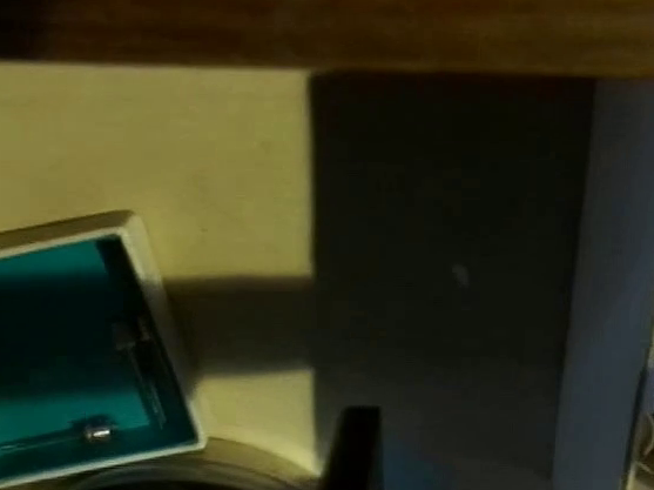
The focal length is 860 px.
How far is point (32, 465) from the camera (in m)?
0.259
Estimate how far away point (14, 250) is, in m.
0.232
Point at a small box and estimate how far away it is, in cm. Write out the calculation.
Pixel: (22, 313)
Edges: (7, 231), (56, 476)
Span in pixels = sqrt((56 - 7)^2 + (476 - 231)^2) = 250 px
Actual span: about 7.4 cm
Depth = focal length * actual span / span in pixels = 860 * 7.4 / 250 = 25.5 cm
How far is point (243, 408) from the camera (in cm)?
27.0
